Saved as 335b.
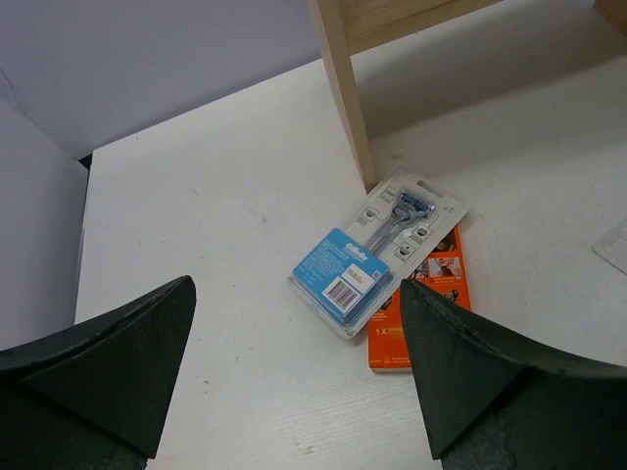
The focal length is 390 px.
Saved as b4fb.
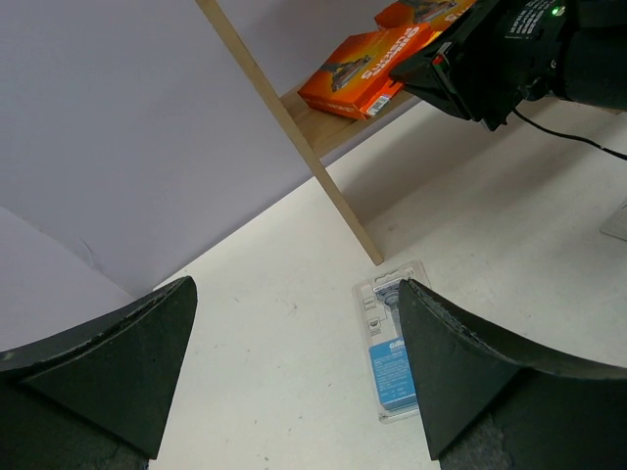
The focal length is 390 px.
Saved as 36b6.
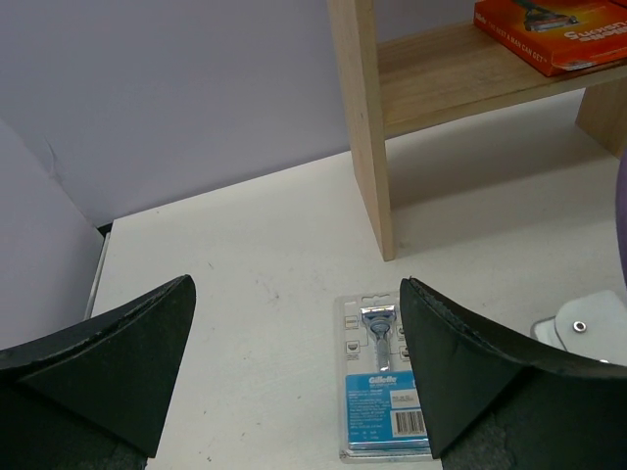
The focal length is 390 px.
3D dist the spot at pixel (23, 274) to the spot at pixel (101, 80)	0.296 metres
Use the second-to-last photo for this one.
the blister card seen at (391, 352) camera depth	0.441 metres
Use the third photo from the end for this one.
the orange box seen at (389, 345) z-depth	0.366 metres
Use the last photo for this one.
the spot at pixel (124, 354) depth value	0.094 metres
